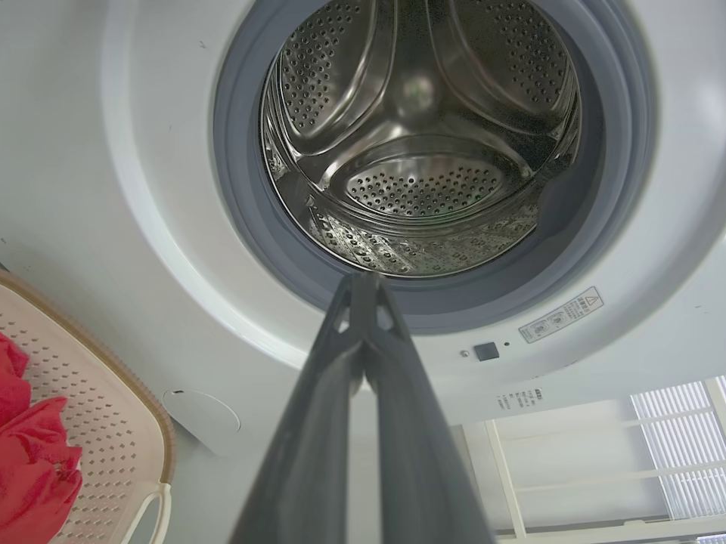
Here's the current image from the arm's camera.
What distance is pixel [271, 372] from the camera at?

~448 mm.

So how far away from us is pixel [183, 428] in this picture?

~585 mm.

Ranking pixel [653, 441] and pixel [437, 227] by distance from the camera, which comes out farther?

Pixel [653, 441].

How far apart, point to point, are pixel [653, 441] and pixel [437, 227]?

~1651 mm.

Depth of pixel [295, 271] from the viewer?

~383 mm.

